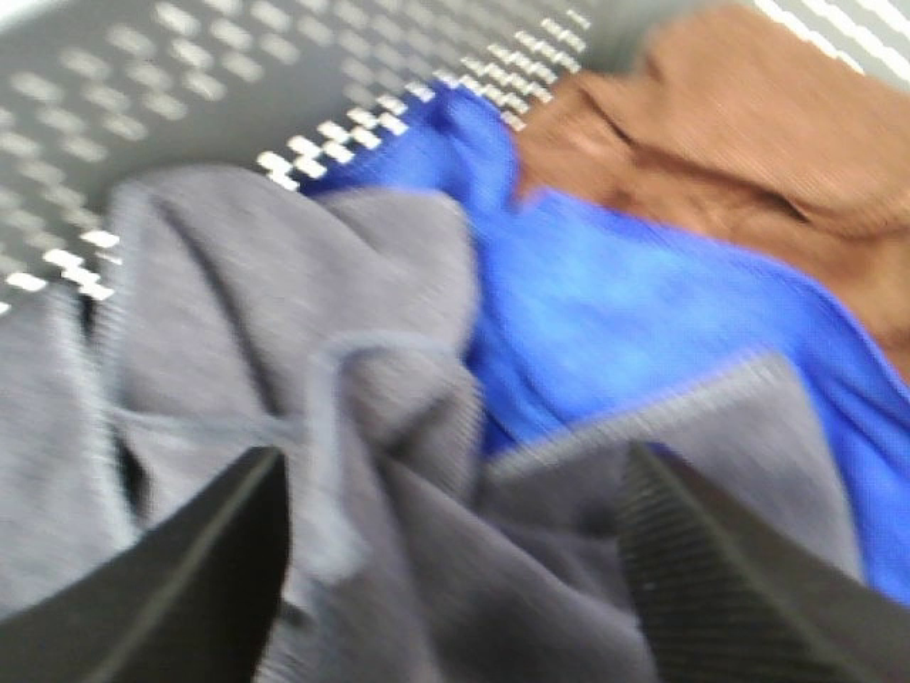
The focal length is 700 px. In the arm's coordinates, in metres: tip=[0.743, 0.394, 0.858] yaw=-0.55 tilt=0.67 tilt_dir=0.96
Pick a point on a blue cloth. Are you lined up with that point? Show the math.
Blue cloth: at (641, 315)
Going straight down, the gripper lands at: (437, 504)
Offset right in the image: about 0.062 m
Offset up in the image: about 0.057 m
Image right, in the arm's axes = (cos(yaw), sin(yaw)) = (cos(-0.55), sin(-0.55)) = (0.853, -0.523)
Image up, in the arm's axes = (-sin(yaw), cos(yaw)) = (0.523, 0.853)
Move = offset right * image right + offset up * image up = 0.062 * (0.853, -0.523) + 0.057 * (0.523, 0.853) = (0.083, 0.016) m
New position = tip + move = (0.743, 0.394) + (0.083, 0.016) = (0.826, 0.410) m
Length of the move = sqrt(0.083^2 + 0.016^2) = 0.085 m
Lined up (within 0.02 m)? 0.085 >= 0.02, so no
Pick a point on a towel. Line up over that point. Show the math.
Towel: at (283, 327)
Going straight down, the gripper lands at: (437, 504)
Offset right in the image: about -0.039 m
Offset up in the image: about 0.043 m
Image right, in the arm's axes = (cos(yaw), sin(yaw)) = (cos(-0.55), sin(-0.55)) = (0.853, -0.523)
Image up, in the arm's axes = (-sin(yaw), cos(yaw)) = (0.523, 0.853)
Move = offset right * image right + offset up * image up = -0.039 * (0.853, -0.523) + 0.043 * (0.523, 0.853) = (-0.011, 0.057) m
New position = tip + move = (0.743, 0.394) + (-0.011, 0.057) = (0.732, 0.451) m
Length of the move = sqrt((-0.011)^2 + 0.057^2) = 0.058 m
Lined up before the move (within 0.02 m)? 0.058 >= 0.02, so no
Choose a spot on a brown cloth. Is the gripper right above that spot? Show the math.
Brown cloth: at (741, 128)
Going straight down, the gripper lands at: (437, 504)
Offset right in the image: about 0.092 m
Offset up in the image: about 0.113 m
Image right, in the arm's axes = (cos(yaw), sin(yaw)) = (cos(-0.55), sin(-0.55)) = (0.853, -0.523)
Image up, in the arm's axes = (-sin(yaw), cos(yaw)) = (0.523, 0.853)
Move = offset right * image right + offset up * image up = 0.092 * (0.853, -0.523) + 0.113 * (0.523, 0.853) = (0.138, 0.048) m
New position = tip + move = (0.743, 0.394) + (0.138, 0.048) = (0.881, 0.442) m
Length of the move = sqrt(0.138^2 + 0.048^2) = 0.146 m
Lined up (within 0.02 m)? 0.146 >= 0.02, so no
